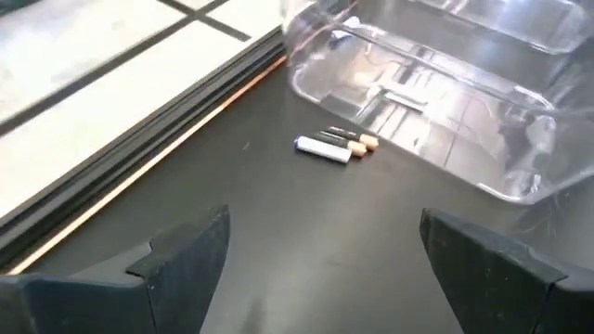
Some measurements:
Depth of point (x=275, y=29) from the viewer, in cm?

Along the camera's viewing axis, point (x=275, y=29) is 30.7 centimetres out.

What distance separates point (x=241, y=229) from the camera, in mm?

Point (x=241, y=229) appears at a camera distance of 202 millimetres.

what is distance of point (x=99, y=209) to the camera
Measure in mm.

Point (x=99, y=209) is at a depth of 204 millimetres.

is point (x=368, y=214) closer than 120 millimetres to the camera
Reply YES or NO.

NO.

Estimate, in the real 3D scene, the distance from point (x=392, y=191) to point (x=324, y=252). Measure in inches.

Point (x=392, y=191) and point (x=324, y=252) are 2.8 inches apart.

